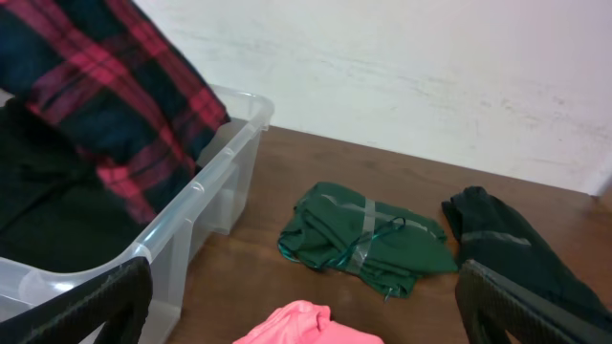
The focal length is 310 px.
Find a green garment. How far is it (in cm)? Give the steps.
Pixel: (408, 253)
Edge pixels: (294, 214), (447, 272)
Span in the image = √((447 − 294)² + (272 − 214)²) = 164 px
Actual span ≈ 16.4 cm
Distance from the camera = focal length × actual span / span in the image = 310 × 16.4 / 164 = 31.0 cm
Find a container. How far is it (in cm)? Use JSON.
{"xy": [203, 204], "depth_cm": 19.8}
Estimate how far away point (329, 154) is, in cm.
56.2
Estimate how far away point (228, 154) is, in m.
0.231
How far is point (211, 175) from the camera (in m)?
0.207
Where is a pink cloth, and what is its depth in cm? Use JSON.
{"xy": [298, 324], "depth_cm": 23.2}
